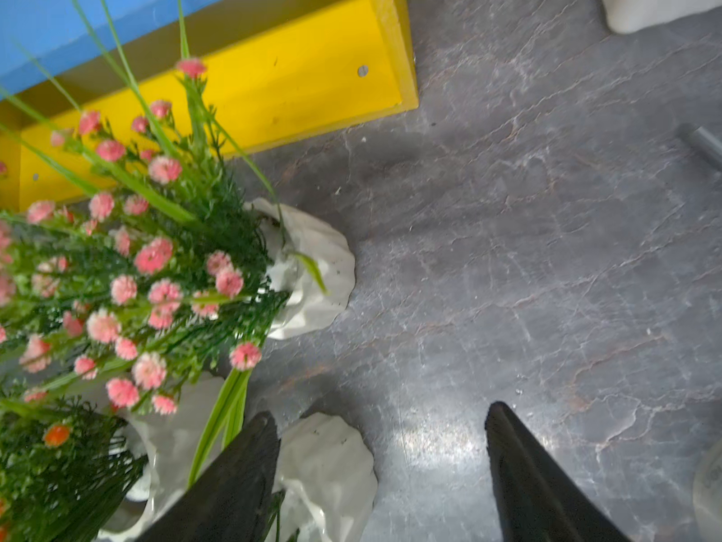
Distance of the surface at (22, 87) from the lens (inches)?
7.8
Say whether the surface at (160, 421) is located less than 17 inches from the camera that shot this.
yes
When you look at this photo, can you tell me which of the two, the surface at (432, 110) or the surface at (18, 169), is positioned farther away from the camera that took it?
surface at (18, 169)
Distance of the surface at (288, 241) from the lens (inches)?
7.6
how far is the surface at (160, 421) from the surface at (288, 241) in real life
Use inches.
6.2
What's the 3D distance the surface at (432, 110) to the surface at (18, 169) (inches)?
20.1
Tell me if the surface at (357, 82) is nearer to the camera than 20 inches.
yes
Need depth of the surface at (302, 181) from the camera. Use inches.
11.1
